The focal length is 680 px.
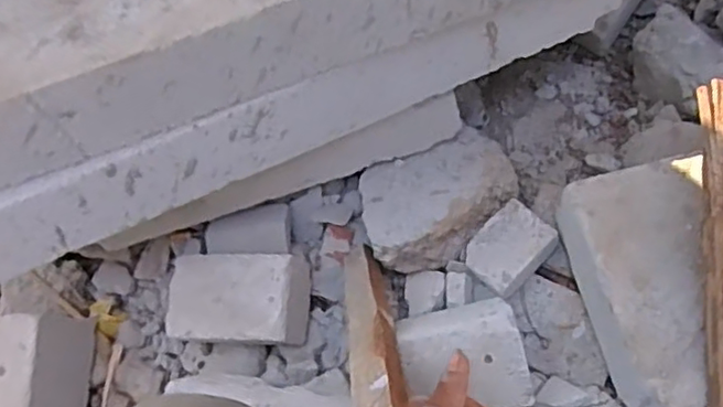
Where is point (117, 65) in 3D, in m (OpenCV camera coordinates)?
(-0.164, -0.094, 0.482)

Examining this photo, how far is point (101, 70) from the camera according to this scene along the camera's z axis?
18.96 inches

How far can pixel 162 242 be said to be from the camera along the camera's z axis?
0.720 metres

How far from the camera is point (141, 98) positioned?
50.7cm

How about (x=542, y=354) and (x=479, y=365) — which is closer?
(x=479, y=365)

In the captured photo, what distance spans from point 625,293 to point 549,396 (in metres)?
0.117

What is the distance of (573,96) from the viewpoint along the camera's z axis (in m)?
0.712

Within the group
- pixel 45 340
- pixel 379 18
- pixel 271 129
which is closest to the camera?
pixel 379 18

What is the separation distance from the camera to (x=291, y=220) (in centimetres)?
70.0

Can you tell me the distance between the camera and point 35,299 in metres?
0.720

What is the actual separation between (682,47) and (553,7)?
17.6 cm

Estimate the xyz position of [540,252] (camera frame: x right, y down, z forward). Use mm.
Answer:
(168, 45, 614)

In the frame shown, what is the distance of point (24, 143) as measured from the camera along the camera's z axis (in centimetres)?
51.7

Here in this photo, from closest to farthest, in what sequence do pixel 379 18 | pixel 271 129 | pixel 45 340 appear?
pixel 379 18, pixel 271 129, pixel 45 340

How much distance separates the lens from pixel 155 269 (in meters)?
0.721

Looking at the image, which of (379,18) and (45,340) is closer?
(379,18)

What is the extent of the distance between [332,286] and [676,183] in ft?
1.084

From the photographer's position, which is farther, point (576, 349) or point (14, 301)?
point (14, 301)

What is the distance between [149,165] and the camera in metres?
0.551

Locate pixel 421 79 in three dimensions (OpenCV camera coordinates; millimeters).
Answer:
(53, -105, 572)

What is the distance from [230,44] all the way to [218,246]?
256 millimetres

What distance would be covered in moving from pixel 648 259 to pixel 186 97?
1.241ft

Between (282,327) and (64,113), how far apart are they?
9.63 inches
